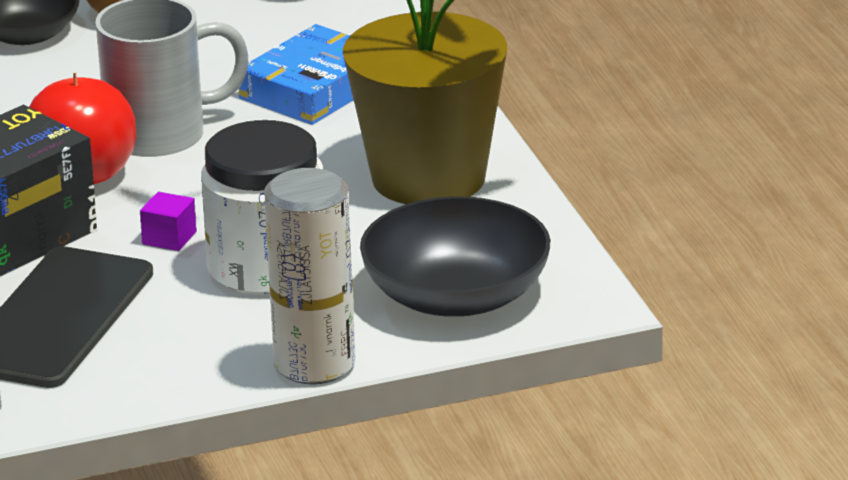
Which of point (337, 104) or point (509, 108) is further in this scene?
point (509, 108)

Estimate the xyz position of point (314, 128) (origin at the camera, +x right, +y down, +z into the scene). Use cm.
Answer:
(-7.9, -8.0, 277.1)

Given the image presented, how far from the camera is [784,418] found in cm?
371.8

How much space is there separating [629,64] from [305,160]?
1858 mm

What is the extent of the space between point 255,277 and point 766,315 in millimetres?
1402

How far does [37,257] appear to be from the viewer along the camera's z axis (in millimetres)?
2620

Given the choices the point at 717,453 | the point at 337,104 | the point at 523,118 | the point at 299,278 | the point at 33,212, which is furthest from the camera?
the point at 523,118

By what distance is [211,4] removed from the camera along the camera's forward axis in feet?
9.672

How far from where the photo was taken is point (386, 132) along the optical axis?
2.638 m

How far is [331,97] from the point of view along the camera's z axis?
2783 mm

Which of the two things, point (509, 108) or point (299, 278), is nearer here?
point (299, 278)

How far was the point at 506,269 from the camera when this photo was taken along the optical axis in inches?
101.53

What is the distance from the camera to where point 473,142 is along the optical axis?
2.649 metres

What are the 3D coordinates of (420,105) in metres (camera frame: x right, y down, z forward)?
(-0.002, -0.091, 2.613)

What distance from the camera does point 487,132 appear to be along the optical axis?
8.724ft

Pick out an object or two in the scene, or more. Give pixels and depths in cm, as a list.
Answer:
- box (301, 76): 278.6 cm
- cube (168, 221): 261.4 cm

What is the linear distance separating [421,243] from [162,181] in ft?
0.718

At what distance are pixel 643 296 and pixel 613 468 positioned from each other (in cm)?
31.7
